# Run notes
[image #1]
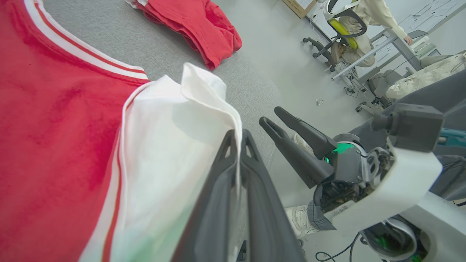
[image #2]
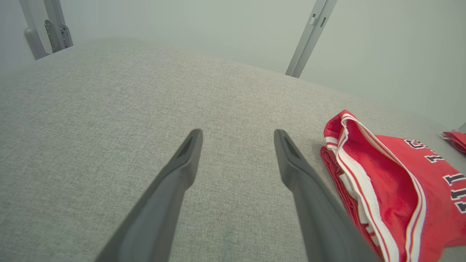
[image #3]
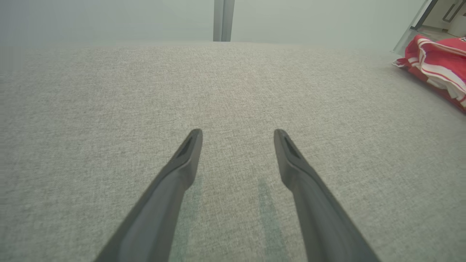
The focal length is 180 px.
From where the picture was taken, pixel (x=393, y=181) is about 0.14 m away.
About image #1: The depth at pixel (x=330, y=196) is 0.15 m.
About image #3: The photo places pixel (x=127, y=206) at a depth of 0.10 m.
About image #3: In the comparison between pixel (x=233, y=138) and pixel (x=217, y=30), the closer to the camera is pixel (x=233, y=138).
